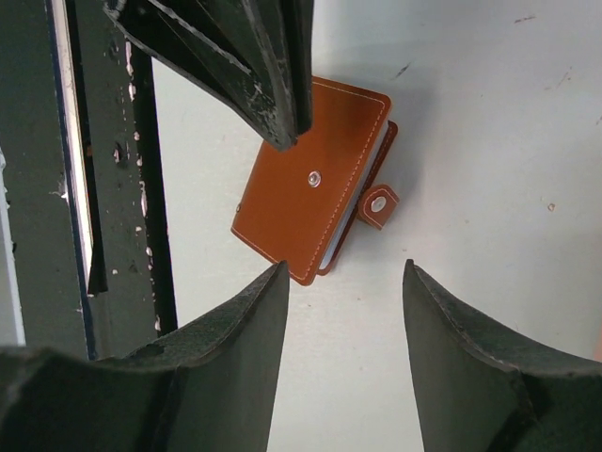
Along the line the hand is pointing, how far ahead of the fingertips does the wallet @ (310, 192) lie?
Roughly 2.8 inches.
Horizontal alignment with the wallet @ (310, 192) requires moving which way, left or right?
The answer is left.
